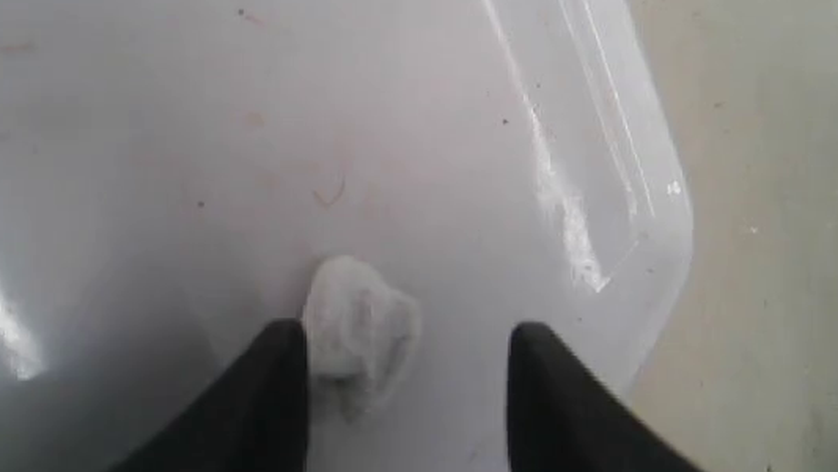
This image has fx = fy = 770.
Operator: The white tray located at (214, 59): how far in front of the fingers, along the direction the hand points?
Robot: 3.2 centimeters.
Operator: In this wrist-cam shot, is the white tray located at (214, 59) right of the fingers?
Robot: No.
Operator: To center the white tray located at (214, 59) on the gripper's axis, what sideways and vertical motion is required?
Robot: Left 3.5 centimeters, up 4.2 centimeters.
